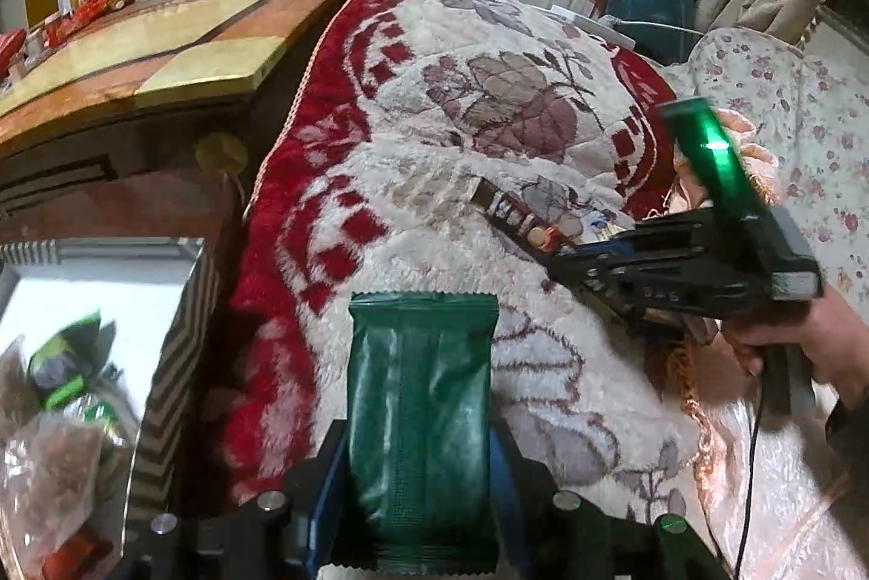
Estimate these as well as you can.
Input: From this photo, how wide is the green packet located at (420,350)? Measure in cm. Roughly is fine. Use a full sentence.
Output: For the green packet located at (420,350), the width is 4 centimetres.
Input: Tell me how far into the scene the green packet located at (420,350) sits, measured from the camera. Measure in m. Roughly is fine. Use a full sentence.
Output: Measured from the camera, the green packet located at (420,350) is 0.12 metres away.
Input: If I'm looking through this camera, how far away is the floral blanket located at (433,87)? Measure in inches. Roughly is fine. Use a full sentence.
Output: The estimated depth of the floral blanket located at (433,87) from the camera is 12 inches.
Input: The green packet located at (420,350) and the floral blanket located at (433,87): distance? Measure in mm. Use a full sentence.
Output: Between the green packet located at (420,350) and the floral blanket located at (433,87), the distance is 319 millimetres.
